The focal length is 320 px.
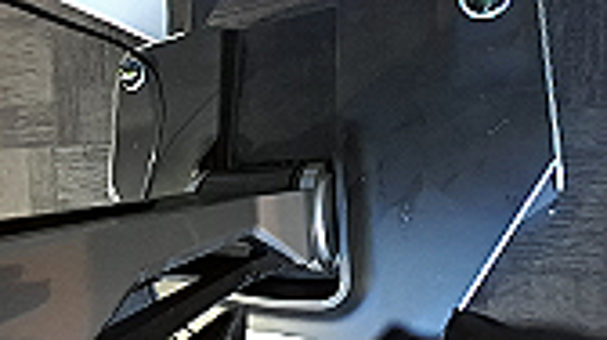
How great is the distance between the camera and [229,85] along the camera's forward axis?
51.4 centimetres

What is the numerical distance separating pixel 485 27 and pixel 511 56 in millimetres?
45

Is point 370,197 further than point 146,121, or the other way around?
point 146,121

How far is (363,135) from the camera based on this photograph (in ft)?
1.331

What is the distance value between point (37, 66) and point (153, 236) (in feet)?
4.089

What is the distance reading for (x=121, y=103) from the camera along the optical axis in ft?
1.874

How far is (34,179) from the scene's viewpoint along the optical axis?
3.544 feet

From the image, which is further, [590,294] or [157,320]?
[590,294]

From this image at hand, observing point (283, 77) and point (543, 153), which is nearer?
point (543, 153)

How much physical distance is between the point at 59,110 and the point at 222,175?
3.097 feet

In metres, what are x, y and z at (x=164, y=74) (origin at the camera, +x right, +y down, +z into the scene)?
(-0.224, -0.170, 0.542)

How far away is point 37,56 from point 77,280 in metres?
1.273

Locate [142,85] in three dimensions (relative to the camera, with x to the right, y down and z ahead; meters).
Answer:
(-0.267, -0.154, 0.553)

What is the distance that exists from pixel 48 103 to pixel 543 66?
1296mm

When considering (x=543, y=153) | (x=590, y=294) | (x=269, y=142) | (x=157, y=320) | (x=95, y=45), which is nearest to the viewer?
(x=157, y=320)

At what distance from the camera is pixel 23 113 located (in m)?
1.085

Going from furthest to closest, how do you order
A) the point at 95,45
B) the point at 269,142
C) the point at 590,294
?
the point at 95,45 > the point at 590,294 > the point at 269,142

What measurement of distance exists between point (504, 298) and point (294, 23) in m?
0.643

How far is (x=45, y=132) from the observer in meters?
1.050

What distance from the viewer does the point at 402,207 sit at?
37.8 centimetres

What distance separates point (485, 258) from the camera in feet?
1.119

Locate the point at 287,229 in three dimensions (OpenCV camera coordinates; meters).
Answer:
(-0.007, 0.052, 0.288)

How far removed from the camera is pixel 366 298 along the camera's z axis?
0.379 m
